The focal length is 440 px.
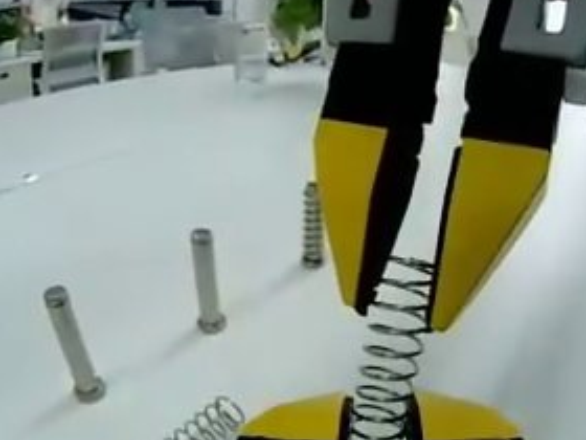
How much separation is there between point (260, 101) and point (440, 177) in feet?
1.58

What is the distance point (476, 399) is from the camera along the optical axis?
7.40 inches

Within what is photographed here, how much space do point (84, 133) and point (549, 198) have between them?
64.6cm

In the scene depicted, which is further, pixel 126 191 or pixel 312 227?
pixel 126 191

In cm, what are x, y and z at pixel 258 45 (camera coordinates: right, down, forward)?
(-9.7, -42.0, 102.3)

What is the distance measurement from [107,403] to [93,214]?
22.4cm

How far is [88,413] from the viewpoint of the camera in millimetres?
180

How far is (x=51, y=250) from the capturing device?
1.031ft

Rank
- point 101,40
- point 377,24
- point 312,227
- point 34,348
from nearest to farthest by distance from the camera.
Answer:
point 377,24 → point 34,348 → point 312,227 → point 101,40

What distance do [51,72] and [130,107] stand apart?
7.723ft

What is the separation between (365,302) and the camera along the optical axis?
11.3 centimetres

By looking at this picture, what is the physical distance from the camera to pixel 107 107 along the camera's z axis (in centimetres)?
80.2

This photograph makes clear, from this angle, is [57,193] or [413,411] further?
[57,193]

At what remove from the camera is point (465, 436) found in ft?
0.26

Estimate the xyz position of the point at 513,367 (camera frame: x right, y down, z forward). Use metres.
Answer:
(0.112, 0.081, 0.204)

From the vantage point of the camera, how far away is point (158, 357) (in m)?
0.22

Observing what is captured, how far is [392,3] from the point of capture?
0.349 feet

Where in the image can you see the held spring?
[392, 338]
